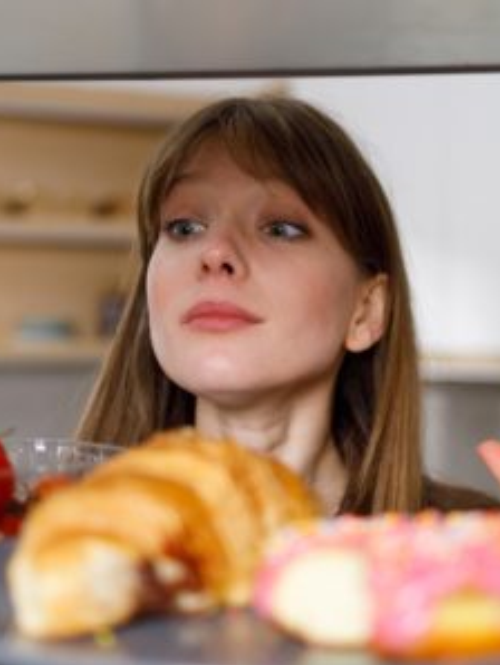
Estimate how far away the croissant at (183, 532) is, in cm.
46.5
